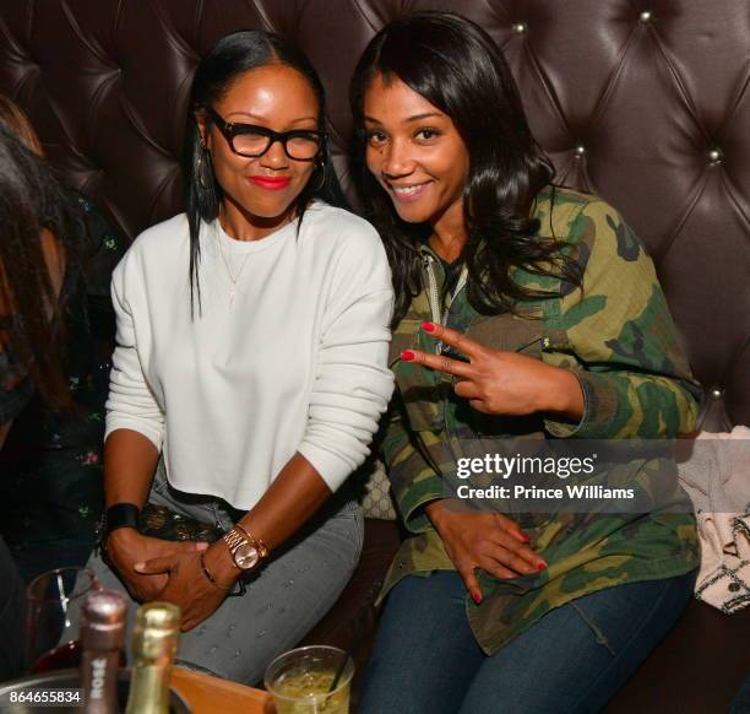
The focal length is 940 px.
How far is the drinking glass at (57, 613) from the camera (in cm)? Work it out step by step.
Edge pixels: (62, 568), (60, 668)
Physical span ≈ 9.9 cm
Span in the image = sqrt((62 - 60)^2 + (668 - 568)^2) = 100 px
Distance = focal length * physical span / span in the image = 940 * 9.9 / 100 = 93.1 cm
